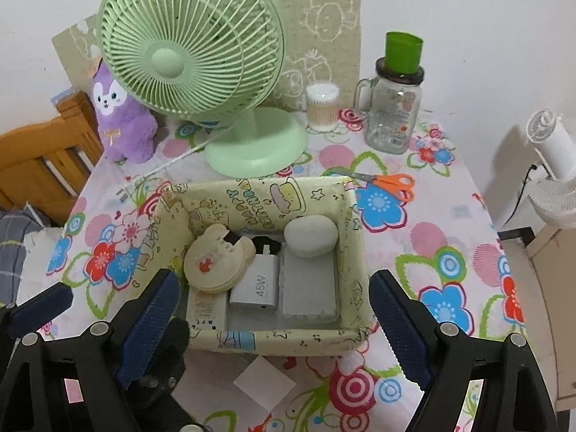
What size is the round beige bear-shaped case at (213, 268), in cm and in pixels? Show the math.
Actual span ≈ 6.1 cm
Edges: (201, 292), (227, 241)
Span in pixels = √((227 - 201)² + (292 - 241)²) = 57 px
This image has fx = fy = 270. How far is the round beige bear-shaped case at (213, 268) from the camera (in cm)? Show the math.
Depth = focal length · actual span / span in pixels = 270 · 6.1 / 57 = 28.9 cm
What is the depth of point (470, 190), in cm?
33.9
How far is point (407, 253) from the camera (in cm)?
29.6
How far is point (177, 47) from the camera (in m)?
0.208
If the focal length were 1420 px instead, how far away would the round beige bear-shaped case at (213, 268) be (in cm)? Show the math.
Depth = focal length · actual span / span in pixels = 1420 · 6.1 / 57 = 152.0 cm
